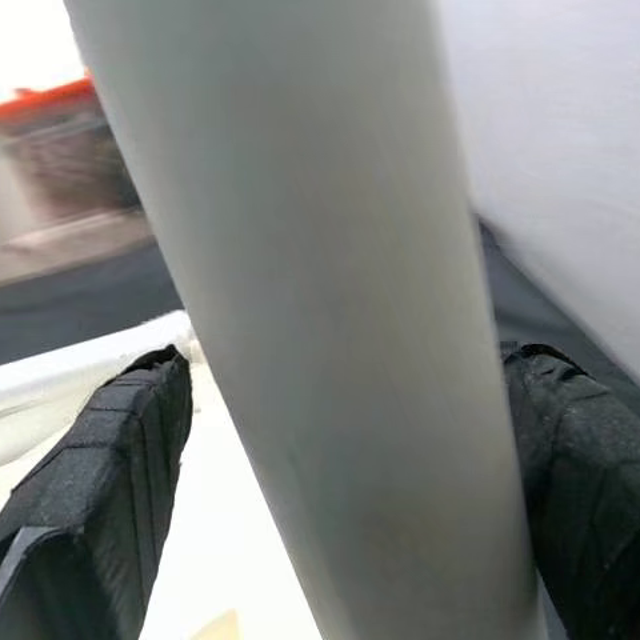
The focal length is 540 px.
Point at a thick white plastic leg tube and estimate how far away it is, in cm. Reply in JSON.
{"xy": [284, 130], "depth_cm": 5.8}
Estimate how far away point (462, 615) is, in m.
0.07
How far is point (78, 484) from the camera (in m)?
0.07
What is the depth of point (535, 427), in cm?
7.6
